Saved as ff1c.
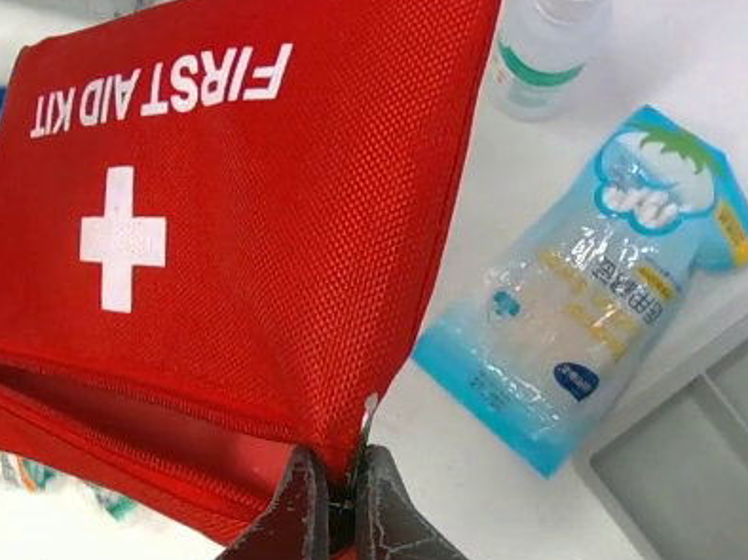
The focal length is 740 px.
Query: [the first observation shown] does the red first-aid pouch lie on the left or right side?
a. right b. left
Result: b
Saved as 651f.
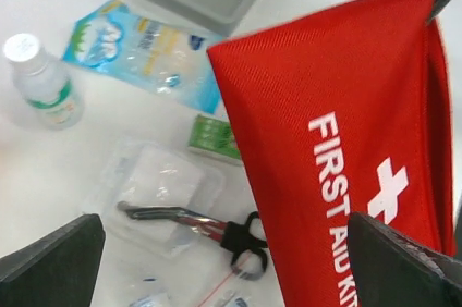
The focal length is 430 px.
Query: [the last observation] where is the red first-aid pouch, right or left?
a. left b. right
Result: b
